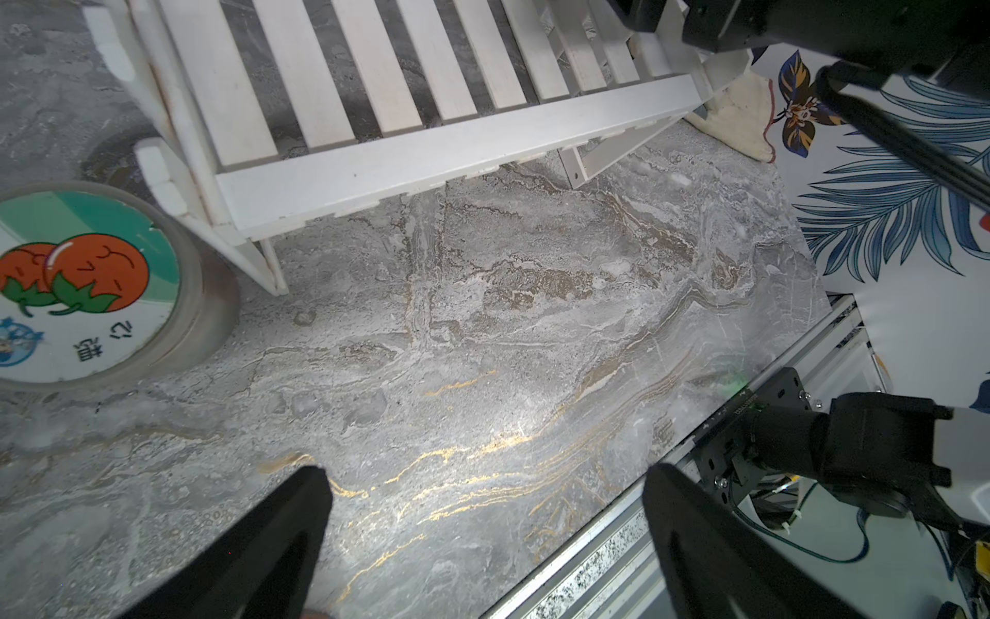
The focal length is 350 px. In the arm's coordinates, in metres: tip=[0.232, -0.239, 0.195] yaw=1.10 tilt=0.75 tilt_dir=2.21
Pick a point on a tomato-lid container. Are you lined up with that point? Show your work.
Tomato-lid container: at (118, 304)
Spot straight below the gripper: (395, 406)
Offset right in the picture ≈ -0.130 m
Offset up in the picture ≈ 0.054 m
Picture right, in the arm's axes = (cos(yaw), sin(yaw)) = (cos(1.10), sin(1.10)) = (0.454, 0.891)
Picture up, in the arm's axes = (-sin(yaw), cos(yaw)) = (-0.891, 0.454)
Move = offset right × picture right + offset up × picture up = -0.130 × (0.454, 0.891) + 0.054 × (-0.891, 0.454) = (-0.107, -0.091) m
New position = tip + move = (0.232, -0.239) + (-0.107, -0.091) = (0.125, -0.330) m
Distance to move = √((-0.107)² + (-0.091)²) = 0.140 m
Lined up (within 0.02 m)? 0.140 ≥ 0.02, so no
